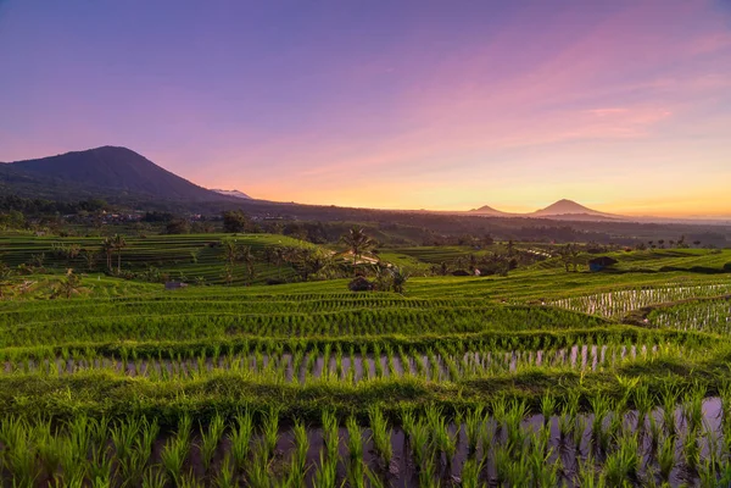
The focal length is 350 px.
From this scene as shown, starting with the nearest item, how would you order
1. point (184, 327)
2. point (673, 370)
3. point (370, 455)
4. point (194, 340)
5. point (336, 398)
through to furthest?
1. point (370, 455)
2. point (336, 398)
3. point (673, 370)
4. point (194, 340)
5. point (184, 327)

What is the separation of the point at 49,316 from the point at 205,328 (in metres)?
9.92

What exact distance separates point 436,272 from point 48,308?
5948 centimetres

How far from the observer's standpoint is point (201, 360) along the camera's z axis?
26.9 ft

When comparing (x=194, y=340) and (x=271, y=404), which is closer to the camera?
(x=271, y=404)

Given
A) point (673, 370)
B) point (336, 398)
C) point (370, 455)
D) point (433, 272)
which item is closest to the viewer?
point (370, 455)

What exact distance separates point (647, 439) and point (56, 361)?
44.3 ft

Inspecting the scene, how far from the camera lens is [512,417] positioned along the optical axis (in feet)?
17.0

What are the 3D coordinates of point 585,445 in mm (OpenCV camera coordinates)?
(3284, 3011, 5176)

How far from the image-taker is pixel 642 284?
2666 centimetres

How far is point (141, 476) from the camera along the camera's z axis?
4.48 m

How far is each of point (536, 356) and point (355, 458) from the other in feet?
23.8

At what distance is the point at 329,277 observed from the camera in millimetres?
60594

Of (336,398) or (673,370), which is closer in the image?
(336,398)

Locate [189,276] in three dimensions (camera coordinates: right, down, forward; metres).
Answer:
(-33.59, 6.16, 66.12)

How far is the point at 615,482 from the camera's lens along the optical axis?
4.36 m

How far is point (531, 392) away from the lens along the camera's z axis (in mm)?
6355

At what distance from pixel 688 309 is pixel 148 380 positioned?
22451 millimetres

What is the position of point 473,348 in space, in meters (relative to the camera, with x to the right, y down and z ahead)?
(3.23, 3.12, 10.38)

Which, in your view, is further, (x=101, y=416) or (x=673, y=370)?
(x=673, y=370)

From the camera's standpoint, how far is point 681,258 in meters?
50.2

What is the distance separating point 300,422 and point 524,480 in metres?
3.28

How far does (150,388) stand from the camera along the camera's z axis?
616 centimetres
